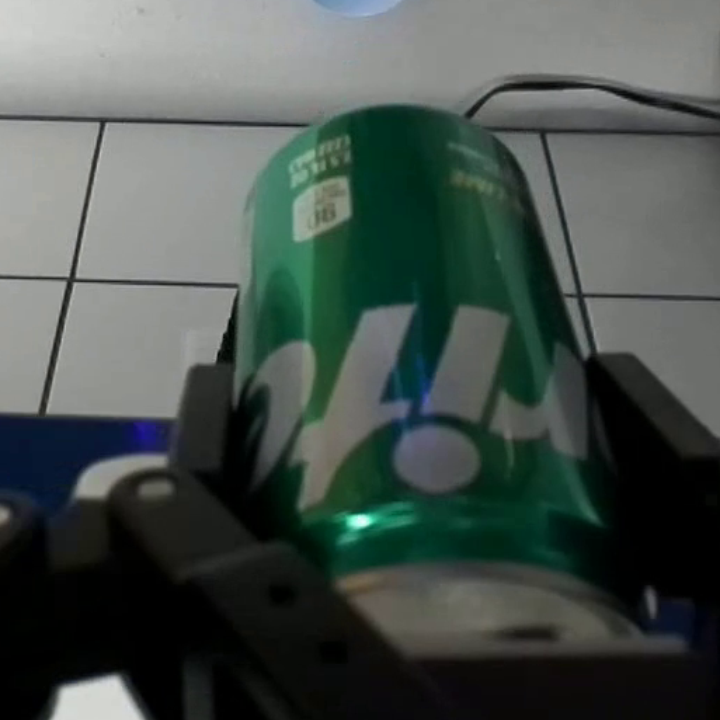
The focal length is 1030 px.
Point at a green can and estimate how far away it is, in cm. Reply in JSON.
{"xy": [427, 472], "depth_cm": 12.5}
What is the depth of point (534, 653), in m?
0.098
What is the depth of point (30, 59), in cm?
90.6
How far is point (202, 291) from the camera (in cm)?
82.3
